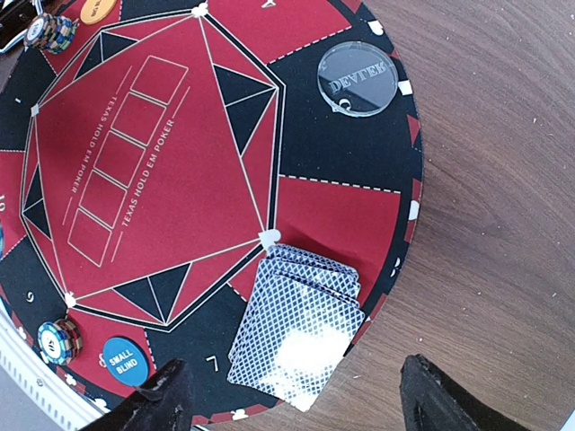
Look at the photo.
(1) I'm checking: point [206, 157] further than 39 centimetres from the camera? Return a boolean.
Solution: False
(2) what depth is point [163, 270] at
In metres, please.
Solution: Approx. 0.221 metres
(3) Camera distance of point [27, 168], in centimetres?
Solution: Approx. 23.3 centimetres
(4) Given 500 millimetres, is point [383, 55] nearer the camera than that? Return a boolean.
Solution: True
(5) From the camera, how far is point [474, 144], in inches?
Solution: Approx. 8.2 inches
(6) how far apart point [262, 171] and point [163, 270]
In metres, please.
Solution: Approx. 0.109 metres
